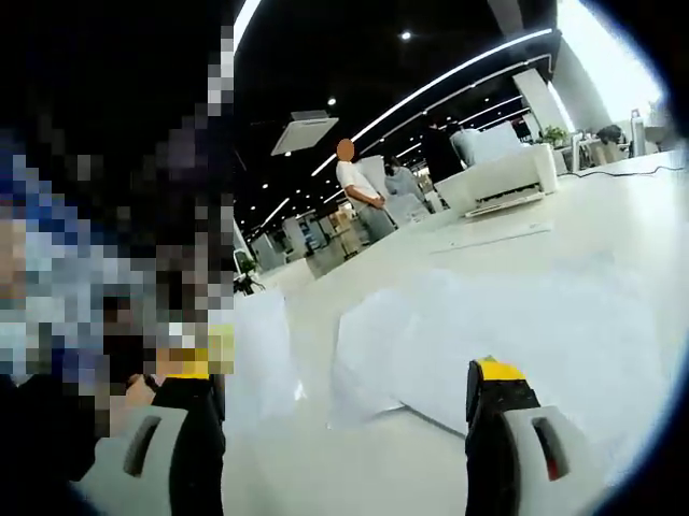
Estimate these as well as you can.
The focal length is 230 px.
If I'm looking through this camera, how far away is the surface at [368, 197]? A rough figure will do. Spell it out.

two hundred fourteen centimetres

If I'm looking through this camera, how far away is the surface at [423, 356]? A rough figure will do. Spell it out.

twenty centimetres

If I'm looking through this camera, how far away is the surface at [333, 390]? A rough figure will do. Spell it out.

twenty-one centimetres

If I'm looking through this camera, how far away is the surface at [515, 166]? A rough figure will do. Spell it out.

forty-seven centimetres

